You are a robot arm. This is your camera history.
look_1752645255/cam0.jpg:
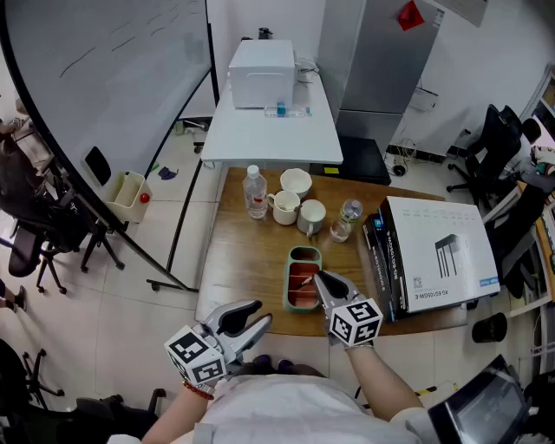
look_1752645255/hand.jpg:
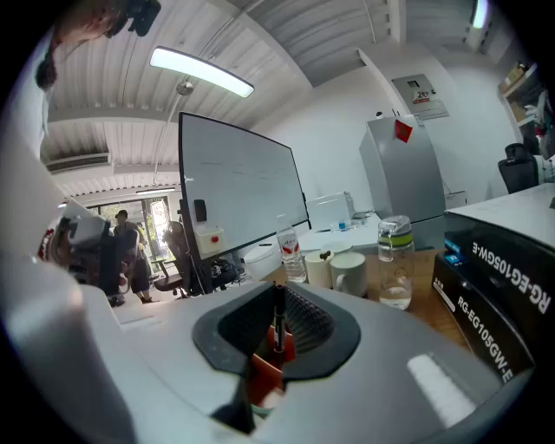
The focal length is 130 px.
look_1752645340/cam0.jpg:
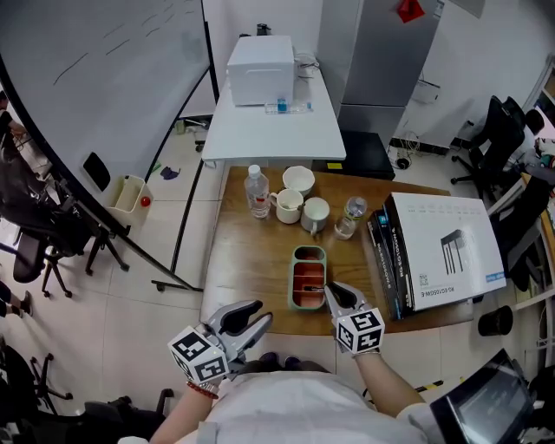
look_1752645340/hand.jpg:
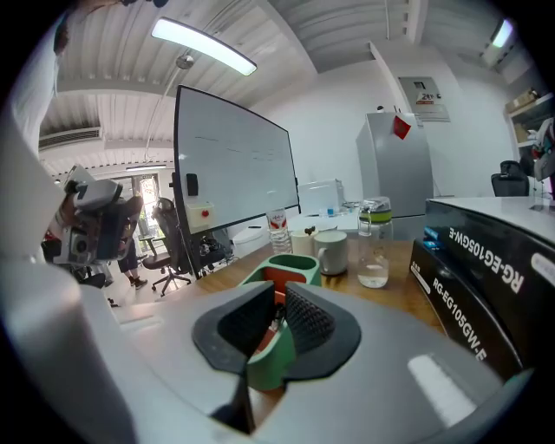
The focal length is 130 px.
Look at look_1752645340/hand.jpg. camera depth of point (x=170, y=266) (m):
1.5
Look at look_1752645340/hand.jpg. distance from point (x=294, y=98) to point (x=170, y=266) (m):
3.1
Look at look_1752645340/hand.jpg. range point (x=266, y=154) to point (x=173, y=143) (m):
0.7
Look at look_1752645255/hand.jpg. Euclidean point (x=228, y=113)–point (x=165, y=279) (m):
3.0
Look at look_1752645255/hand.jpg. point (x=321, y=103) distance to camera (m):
1.5
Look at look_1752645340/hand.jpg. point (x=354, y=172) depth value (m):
1.4
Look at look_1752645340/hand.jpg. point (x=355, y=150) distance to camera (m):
1.4
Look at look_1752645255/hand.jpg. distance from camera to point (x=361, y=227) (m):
0.8
